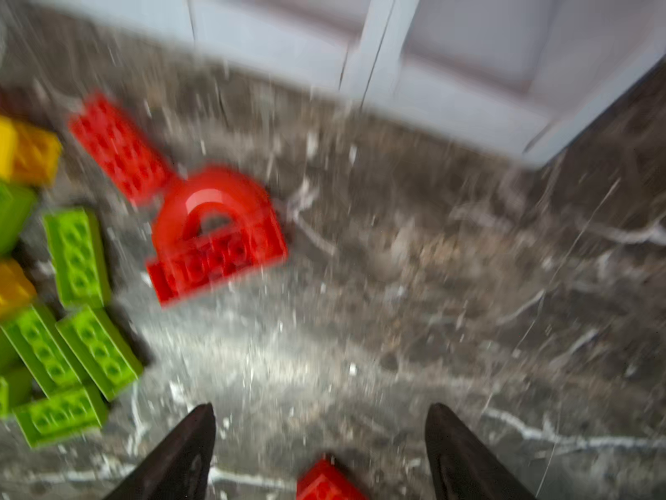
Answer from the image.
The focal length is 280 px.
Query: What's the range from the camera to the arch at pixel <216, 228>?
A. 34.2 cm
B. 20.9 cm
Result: B.
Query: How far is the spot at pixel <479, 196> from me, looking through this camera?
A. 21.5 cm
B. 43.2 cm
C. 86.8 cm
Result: A.
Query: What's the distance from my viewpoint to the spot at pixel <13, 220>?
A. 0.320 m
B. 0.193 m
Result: B.
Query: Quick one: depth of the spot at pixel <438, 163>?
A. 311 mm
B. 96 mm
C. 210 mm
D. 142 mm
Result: C.
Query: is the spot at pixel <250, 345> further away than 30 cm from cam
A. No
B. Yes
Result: A.
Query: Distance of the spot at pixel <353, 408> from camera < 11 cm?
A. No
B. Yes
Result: A.
